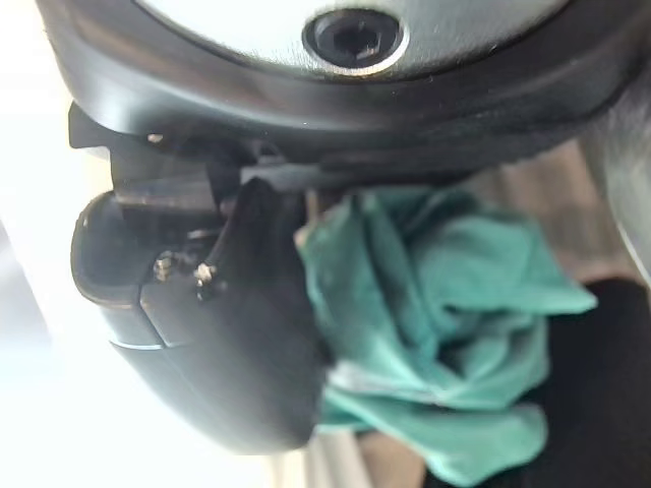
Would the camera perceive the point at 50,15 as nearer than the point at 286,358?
Yes

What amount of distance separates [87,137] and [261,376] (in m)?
0.060

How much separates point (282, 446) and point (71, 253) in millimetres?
67

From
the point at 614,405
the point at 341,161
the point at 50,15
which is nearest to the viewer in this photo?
the point at 50,15

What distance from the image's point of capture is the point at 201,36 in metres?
0.046

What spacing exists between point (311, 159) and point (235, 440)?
0.069 metres

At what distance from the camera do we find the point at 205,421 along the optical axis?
0.231 ft

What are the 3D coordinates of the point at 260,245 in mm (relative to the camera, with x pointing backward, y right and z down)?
(-63, -15, 0)

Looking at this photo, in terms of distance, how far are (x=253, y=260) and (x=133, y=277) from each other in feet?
0.070

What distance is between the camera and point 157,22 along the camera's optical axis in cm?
4.4

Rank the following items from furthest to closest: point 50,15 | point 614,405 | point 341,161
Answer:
point 614,405, point 341,161, point 50,15

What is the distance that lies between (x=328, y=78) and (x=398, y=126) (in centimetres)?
1.5

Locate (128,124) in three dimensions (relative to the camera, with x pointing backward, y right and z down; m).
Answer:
(-0.056, -0.037, -0.023)

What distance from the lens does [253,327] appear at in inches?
2.48

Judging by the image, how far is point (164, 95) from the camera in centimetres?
4.8

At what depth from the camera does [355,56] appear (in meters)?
0.049

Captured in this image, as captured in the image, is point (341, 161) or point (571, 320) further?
point (571, 320)

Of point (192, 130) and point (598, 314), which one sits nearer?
point (192, 130)

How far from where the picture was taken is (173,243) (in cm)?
6.0

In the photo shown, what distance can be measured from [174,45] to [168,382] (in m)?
0.062

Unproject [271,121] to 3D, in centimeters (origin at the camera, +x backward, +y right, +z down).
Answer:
(-5.4, -1.1, -2.2)

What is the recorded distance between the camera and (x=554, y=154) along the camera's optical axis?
0.136 m

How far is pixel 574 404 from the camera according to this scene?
118 millimetres
